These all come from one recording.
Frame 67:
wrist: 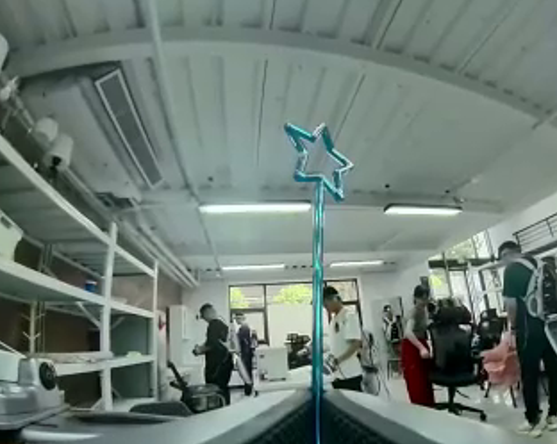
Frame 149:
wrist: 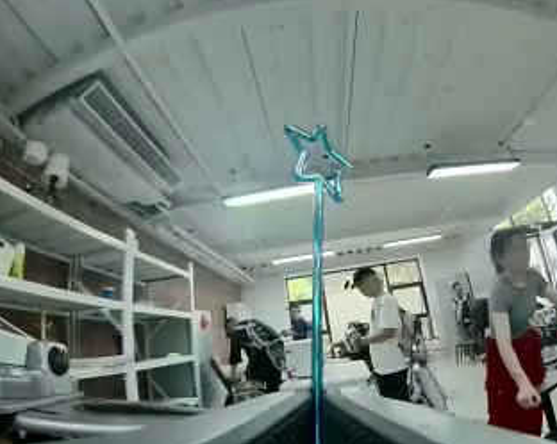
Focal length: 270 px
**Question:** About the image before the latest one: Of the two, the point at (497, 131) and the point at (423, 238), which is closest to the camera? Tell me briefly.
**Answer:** It looks like the point at (497, 131) is nearer.

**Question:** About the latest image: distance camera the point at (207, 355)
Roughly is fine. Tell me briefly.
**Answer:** Somewhere near 292 cm.

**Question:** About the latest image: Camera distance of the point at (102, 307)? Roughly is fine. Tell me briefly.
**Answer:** It's about 167 cm away.

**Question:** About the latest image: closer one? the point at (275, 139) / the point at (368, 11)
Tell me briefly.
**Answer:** Should be the point at (368, 11).

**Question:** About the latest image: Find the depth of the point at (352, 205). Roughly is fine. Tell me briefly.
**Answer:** Maybe 399 cm.

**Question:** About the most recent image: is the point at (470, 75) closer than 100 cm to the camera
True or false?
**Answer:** false

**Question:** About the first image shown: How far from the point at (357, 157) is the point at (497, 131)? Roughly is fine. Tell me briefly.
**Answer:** 163 cm or so.

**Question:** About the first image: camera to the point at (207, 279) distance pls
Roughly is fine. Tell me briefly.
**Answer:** Estimated at 532 cm.

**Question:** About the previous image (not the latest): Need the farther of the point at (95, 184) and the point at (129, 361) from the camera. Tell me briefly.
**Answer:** The point at (95, 184), I'd say.

